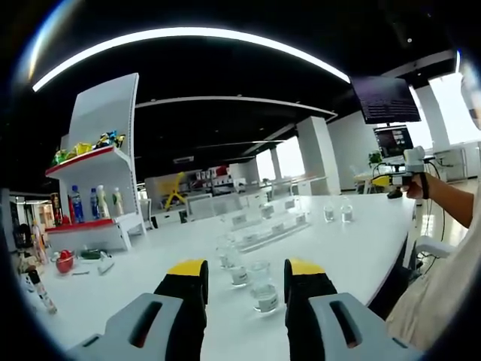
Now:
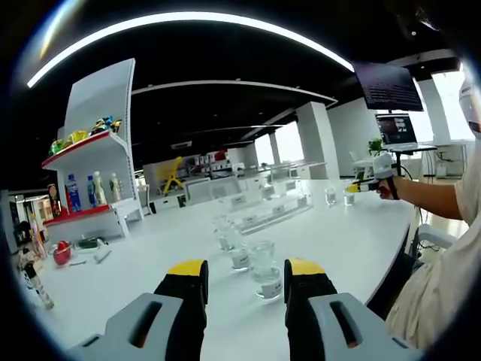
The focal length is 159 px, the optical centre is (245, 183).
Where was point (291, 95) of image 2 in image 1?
[292, 110]
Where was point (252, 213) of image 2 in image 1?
[252, 232]
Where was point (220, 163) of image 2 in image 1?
[222, 178]
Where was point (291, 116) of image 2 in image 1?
[292, 131]
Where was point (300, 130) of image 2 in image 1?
[300, 145]
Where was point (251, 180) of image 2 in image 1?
[252, 197]
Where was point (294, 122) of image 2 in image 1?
[294, 137]
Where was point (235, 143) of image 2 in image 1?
[237, 158]
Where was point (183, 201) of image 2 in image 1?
[184, 217]
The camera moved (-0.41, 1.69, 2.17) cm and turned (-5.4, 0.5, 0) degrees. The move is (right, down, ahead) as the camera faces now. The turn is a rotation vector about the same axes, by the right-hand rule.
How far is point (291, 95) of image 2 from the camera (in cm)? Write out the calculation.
Match in image 1: (292, 110)
Lens distortion: too large to triangulate
Estimated depth ≈ 378.7 cm
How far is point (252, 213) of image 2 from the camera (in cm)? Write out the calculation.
Match in image 1: (252, 232)
Lens distortion: small
Without the rotation = (252, 232) rotated by (5.4, -0.5, 0) degrees = (250, 216)
Shift in y = 216 − 213 = 3 px, too small to triangulate
Estimated depth ≈ 50.1 cm
